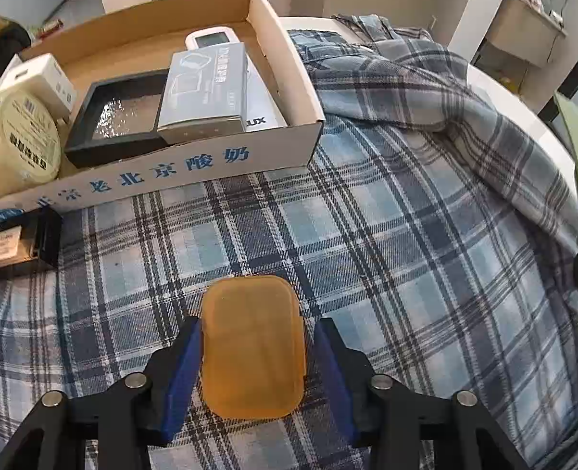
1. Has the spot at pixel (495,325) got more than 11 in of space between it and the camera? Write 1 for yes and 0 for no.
0
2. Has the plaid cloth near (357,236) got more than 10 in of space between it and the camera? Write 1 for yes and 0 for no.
0
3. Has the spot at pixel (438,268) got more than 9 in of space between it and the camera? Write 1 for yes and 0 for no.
0
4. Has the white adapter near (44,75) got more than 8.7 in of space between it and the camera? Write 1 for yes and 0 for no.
0
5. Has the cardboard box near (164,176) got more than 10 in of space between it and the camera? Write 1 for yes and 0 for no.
0
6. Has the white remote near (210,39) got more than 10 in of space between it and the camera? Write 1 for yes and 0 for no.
0
